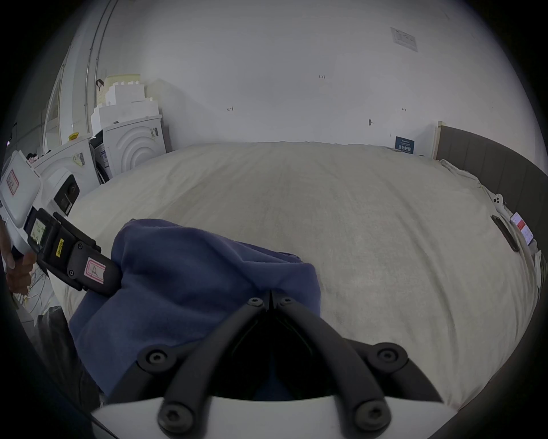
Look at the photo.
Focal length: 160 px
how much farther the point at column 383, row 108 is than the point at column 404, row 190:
18 in
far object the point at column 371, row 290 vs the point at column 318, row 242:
The point at column 318, row 242
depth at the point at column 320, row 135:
38 in
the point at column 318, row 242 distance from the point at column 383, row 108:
47 in
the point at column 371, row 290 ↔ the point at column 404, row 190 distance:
12 in
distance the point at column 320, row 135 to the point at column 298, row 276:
43 in
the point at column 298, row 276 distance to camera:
5 in
